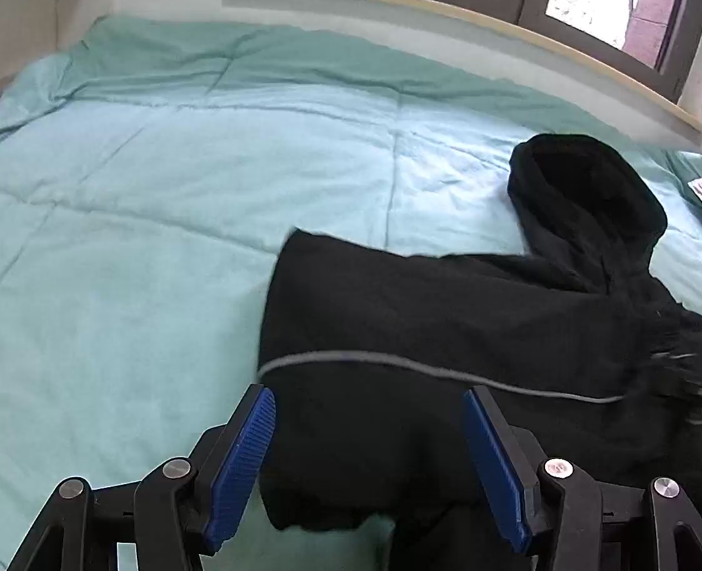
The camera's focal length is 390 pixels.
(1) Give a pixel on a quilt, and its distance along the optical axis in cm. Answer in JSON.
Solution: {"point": [130, 238], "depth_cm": 35.3}
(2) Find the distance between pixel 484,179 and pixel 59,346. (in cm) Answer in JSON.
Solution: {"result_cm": 57.4}
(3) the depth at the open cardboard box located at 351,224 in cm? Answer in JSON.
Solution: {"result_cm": null}
